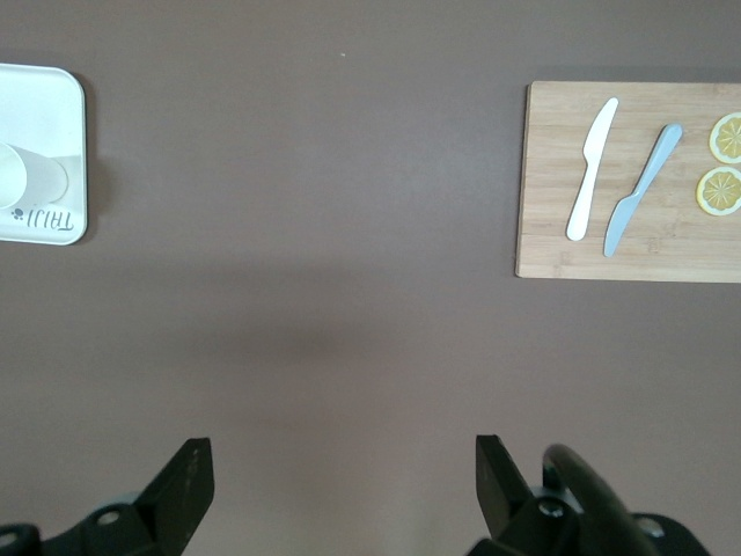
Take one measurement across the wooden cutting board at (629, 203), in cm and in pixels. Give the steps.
Physical size ≈ 23.8 cm
Endpoints: (628, 279), (631, 83)
Size in pixels = √((631 - 628)² + (279 - 83)²) = 196 px
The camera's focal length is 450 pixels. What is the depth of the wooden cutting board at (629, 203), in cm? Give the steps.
Depth = focal length · physical size / size in pixels = 450 · 23.8 / 196 = 54.6 cm
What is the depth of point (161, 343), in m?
0.61
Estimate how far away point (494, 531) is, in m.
0.12
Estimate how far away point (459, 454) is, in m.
0.62
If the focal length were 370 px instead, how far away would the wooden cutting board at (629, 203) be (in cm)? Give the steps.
Depth = focal length · physical size / size in pixels = 370 · 23.8 / 196 = 44.9 cm
